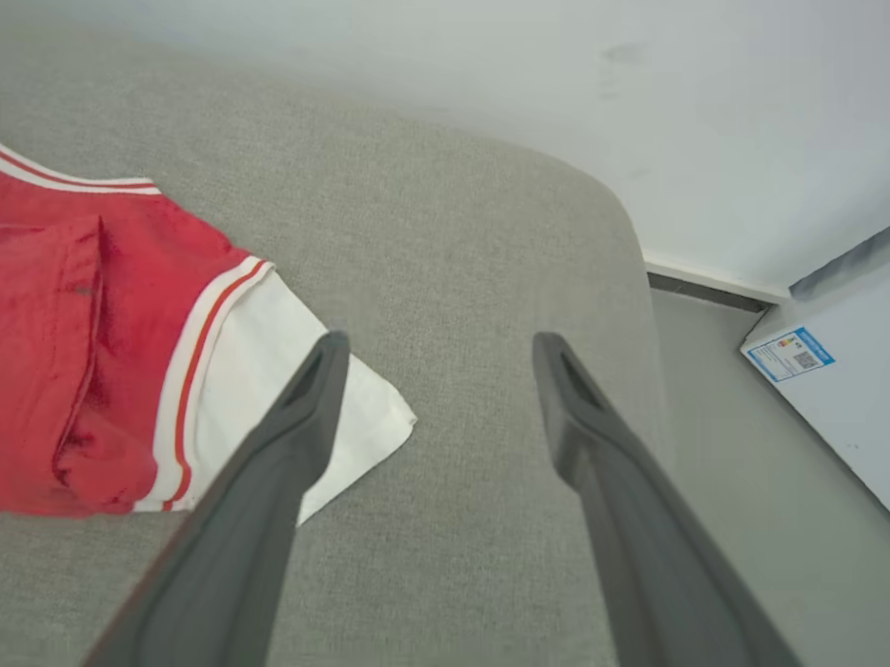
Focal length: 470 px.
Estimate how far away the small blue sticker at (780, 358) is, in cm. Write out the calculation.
Real span ≈ 9.9 cm
Opposite edges: (758, 367), (819, 344)
Span in the image = √((819 − 758)² + (367 − 344)²) = 65 px
Distance = focal length × real span ÷ span in the image = 470 × 9.9 ÷ 65 = 71.6 cm
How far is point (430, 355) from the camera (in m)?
0.288
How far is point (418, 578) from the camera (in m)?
0.233
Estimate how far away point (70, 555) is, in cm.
19.8
